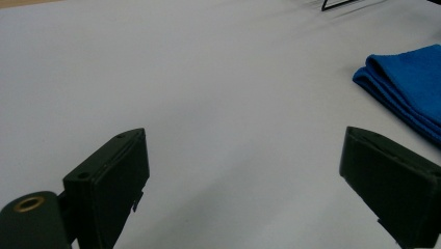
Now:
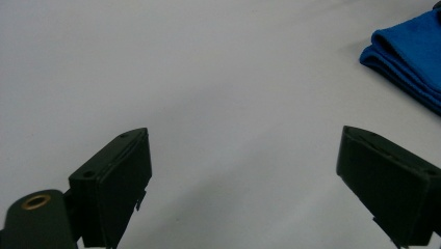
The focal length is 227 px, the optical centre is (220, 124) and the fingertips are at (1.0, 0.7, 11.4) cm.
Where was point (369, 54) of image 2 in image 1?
[362, 74]
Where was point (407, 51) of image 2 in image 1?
[397, 76]
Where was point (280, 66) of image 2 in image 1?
[276, 81]
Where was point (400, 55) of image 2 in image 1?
[390, 78]
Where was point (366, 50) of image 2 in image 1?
[359, 70]
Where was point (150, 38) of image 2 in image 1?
[151, 51]
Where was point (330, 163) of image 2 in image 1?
[327, 169]
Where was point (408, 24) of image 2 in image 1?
[401, 56]
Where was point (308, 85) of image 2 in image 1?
[303, 98]
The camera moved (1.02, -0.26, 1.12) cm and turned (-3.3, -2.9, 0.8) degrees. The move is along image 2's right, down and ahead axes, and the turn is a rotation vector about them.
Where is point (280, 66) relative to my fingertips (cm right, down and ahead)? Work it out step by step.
In image 1: (276, 81)
Lens distortion: small
Without the rotation = (276, 81) rotated by (3.3, 2.9, -0.8) degrees = (288, 66)
Disparity in x = 288 − 280 = 8 px, too small to triangulate
Depth ≈ 22.1 cm
Right of the camera = (x − centre x) × depth / focal length = (280 − 220) × 22.1 / 227 = 5.8 cm
Down from the camera = (y − centre y) × depth / focal length = (66 − 124) × 22.1 / 227 = -5.6 cm
Offset = (right, down, depth) − fingertips = (5.8, -5.6, 22.1) − (1.0, 0.7, 11.4) = (4.8, -6.3, 10.7) cm
Is that point where the fingertips would close? no
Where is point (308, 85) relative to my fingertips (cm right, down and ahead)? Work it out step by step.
In image 1: (303, 98)
Lens distortion: small
Without the rotation = (303, 98) rotated by (3.3, 2.9, -0.8) degrees = (317, 83)
Disparity in x = 317 − 308 = 9 px, too small to triangulate
Depth ≈ 20.7 cm
Right of the camera = (x − centre x) × depth / focal length = (308 − 220) × 20.7 / 227 = 8.0 cm
Down from the camera = (y − centre y) × depth / focal length = (85 − 124) × 20.7 / 227 = -3.6 cm
Offset = (right, down, depth) − fingertips = (8.0, -3.6, 20.7) − (1.0, 0.7, 11.4) = (7.0, -4.3, 9.3) cm
Is that point where the fingertips would close? no
